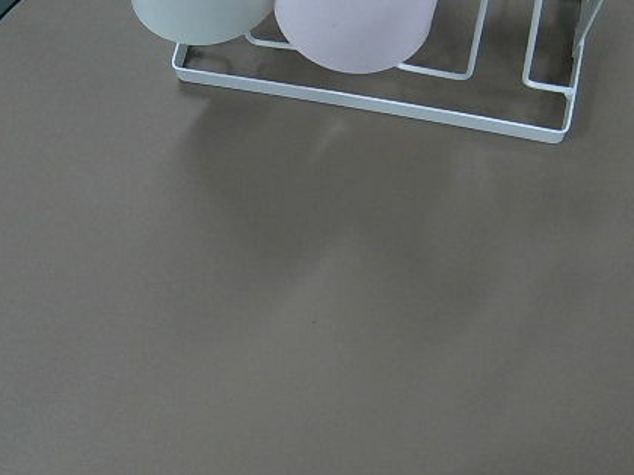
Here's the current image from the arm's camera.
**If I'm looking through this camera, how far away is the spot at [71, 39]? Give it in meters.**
0.436 m

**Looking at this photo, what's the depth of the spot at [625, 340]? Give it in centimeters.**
36.0 cm

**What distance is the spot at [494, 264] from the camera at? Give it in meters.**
0.376 m

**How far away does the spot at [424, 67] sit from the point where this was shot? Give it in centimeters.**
41.1 cm

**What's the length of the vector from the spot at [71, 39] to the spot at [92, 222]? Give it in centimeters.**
12.3 cm

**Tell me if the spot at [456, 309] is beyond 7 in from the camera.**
Yes

